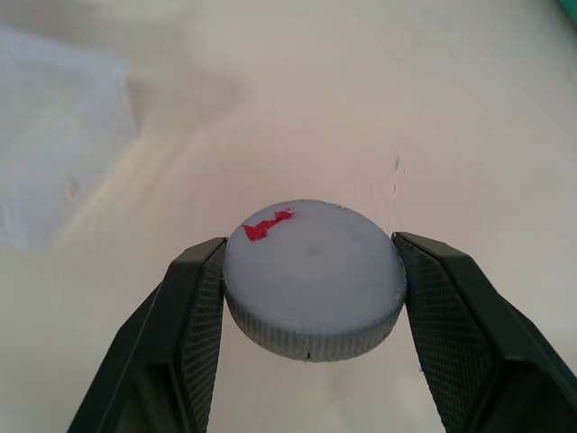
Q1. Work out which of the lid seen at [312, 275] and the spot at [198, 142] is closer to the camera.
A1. It looks like the lid seen at [312, 275] is nearer.

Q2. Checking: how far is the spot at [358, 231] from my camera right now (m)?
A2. Estimated at 0.101 m.

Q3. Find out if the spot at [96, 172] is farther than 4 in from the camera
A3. Yes

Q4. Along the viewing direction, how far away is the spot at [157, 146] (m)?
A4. It's roughly 0.234 m from the lens.

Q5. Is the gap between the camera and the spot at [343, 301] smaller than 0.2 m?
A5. Yes

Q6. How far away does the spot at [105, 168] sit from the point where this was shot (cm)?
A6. Approximately 22.2 cm.

